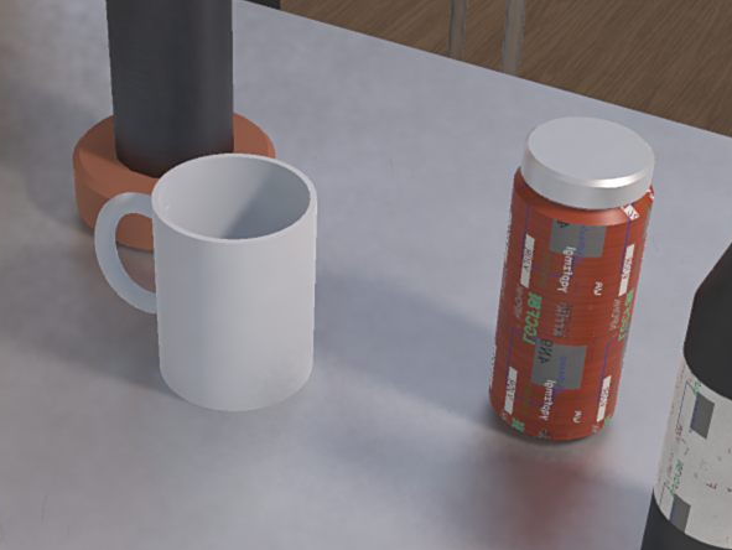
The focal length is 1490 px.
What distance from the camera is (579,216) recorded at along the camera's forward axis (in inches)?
24.99

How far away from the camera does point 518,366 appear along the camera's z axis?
0.691 metres

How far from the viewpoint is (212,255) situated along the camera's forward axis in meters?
0.669

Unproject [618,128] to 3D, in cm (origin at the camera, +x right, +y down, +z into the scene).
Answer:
(11.3, -6.5, 66.2)

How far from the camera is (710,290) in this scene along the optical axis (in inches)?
22.20

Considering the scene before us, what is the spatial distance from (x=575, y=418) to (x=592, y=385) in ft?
0.064

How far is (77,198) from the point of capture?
0.844 m

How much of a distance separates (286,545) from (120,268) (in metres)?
0.176

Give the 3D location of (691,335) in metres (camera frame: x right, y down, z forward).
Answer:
(0.126, 0.023, 0.575)

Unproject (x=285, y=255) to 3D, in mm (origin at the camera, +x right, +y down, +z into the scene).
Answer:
(-37, -9, 679)

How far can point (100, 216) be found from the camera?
72.5cm

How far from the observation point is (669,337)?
30.82 inches

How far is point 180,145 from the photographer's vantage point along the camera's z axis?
31.88 inches

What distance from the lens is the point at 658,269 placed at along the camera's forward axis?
833 millimetres
